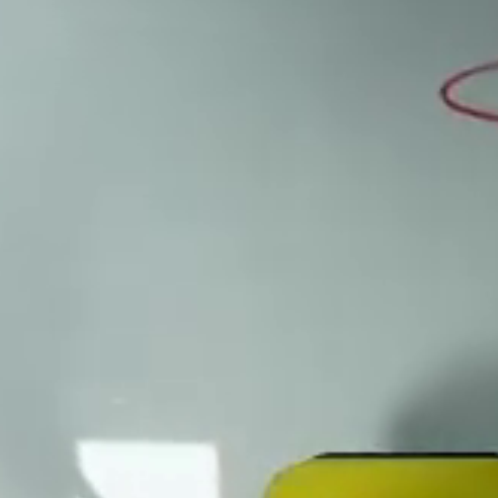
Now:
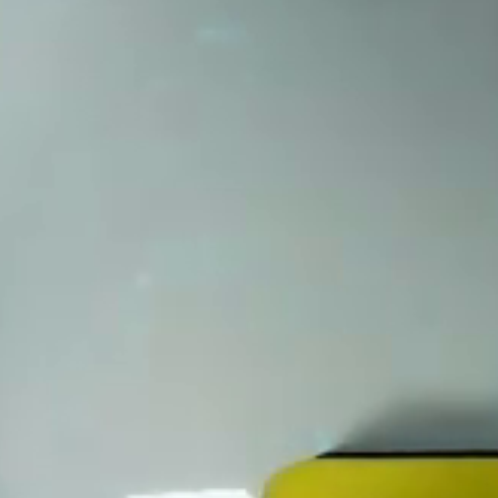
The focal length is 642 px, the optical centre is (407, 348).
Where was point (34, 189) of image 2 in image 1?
[6, 252]
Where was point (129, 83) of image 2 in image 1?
[90, 167]
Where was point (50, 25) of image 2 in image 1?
[23, 90]
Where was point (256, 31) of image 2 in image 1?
[201, 135]
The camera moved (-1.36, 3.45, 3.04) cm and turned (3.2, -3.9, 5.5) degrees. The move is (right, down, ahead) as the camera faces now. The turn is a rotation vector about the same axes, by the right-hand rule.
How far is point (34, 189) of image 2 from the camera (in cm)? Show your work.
Match in image 1: (6, 252)
Lens distortion: too large to triangulate
Estimated depth ≈ 14.9 cm
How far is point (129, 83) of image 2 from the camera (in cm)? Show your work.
Match in image 1: (90, 167)
Lens distortion: too large to triangulate
Estimated depth ≈ 14.8 cm
